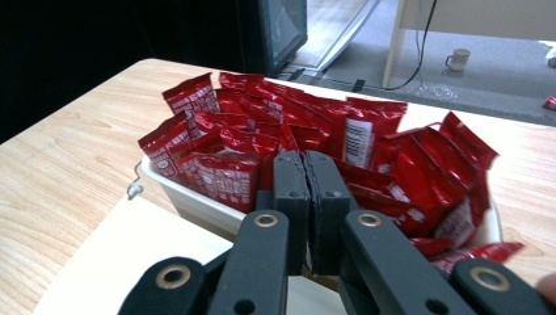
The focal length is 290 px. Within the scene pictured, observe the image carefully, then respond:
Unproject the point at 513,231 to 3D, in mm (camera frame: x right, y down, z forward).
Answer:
(205, 65, 245)

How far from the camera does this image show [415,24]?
1.306 m

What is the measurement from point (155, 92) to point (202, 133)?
15.30 inches

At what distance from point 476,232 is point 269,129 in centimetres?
9.0

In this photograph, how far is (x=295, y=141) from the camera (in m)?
0.130

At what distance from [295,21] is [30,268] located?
1970 mm

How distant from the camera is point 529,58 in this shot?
1.660 m

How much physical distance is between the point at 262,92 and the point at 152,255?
9.4 cm

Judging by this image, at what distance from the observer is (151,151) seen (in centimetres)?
13.6

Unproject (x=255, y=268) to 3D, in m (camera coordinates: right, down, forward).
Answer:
(-0.004, 0.022, 0.055)

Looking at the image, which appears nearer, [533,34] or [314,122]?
[314,122]

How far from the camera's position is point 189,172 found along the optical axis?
0.129m

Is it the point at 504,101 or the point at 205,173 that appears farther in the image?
the point at 504,101

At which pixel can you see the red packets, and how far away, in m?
(262,131), 0.134 m

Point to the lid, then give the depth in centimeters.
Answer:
(133, 263), 12.7 centimeters

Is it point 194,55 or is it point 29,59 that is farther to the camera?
point 194,55

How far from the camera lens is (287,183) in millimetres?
84

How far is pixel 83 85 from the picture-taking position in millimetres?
1123

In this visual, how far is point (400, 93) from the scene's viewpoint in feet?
5.001
